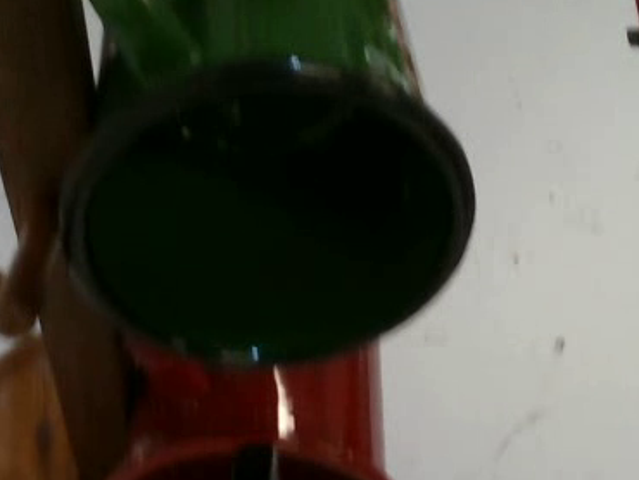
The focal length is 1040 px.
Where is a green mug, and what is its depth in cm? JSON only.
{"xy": [270, 201], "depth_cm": 28.0}
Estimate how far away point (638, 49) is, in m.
0.588
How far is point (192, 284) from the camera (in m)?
0.260
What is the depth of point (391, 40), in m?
0.226
